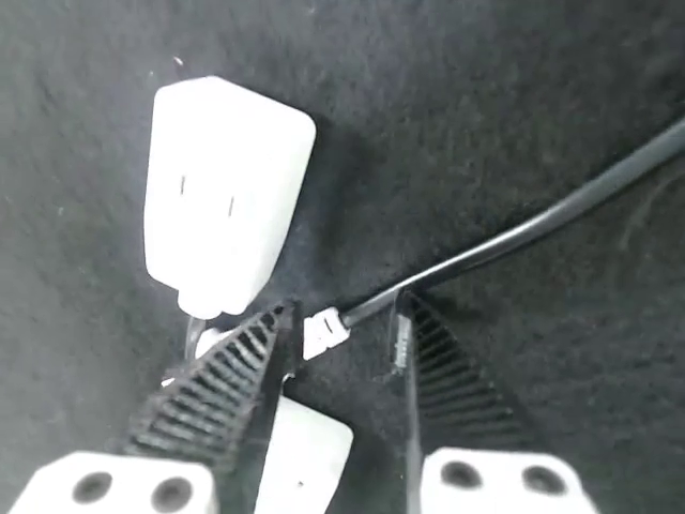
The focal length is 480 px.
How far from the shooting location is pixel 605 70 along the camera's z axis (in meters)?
0.089

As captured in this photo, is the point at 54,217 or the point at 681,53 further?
the point at 54,217

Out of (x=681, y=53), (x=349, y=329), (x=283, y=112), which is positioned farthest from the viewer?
(x=349, y=329)

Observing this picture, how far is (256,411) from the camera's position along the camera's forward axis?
9.5 cm

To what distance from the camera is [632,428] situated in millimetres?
115

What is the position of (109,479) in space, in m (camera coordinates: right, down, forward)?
(-0.035, 0.036, 0.076)

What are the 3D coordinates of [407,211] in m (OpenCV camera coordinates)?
(0.016, -0.009, 0.110)

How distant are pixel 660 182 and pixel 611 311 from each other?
2.9 cm

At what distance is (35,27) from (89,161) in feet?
0.110

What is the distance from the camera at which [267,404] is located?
102mm

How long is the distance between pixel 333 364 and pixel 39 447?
13.7 centimetres

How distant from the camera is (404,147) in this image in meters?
0.104

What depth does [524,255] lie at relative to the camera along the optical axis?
0.106 m

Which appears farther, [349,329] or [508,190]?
[349,329]

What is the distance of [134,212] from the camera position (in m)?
0.132

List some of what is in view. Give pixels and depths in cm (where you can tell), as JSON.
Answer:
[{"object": "white collar", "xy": [322, 333], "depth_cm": 12.8}, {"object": "white outlet socket", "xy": [225, 194], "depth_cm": 10.3}, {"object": "black cord", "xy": [535, 220]}]

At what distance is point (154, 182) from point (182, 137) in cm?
1.4

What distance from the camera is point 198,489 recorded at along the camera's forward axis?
0.241ft
